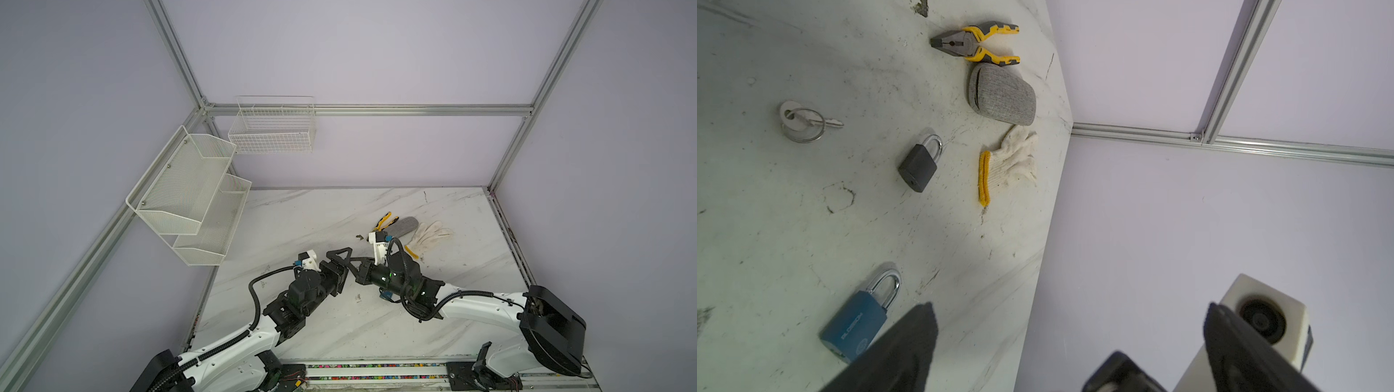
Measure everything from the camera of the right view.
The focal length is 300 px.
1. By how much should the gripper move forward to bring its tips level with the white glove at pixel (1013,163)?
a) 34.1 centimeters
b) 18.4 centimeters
a)
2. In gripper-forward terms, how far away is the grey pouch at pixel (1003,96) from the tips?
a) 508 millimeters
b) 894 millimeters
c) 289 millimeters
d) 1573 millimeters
c)
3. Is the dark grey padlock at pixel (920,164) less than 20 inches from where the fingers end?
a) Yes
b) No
a)
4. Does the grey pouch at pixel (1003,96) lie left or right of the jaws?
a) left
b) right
a)
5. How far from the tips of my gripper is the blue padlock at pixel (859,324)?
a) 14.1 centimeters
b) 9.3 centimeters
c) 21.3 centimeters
c)
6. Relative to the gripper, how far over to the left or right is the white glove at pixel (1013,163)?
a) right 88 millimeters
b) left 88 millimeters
b)
